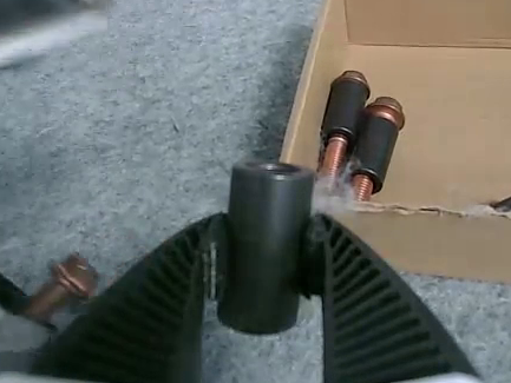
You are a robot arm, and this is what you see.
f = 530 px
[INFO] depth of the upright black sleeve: 0.117 m.
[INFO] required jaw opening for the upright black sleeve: 0.017 m.
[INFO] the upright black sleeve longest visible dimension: 0.038 m.
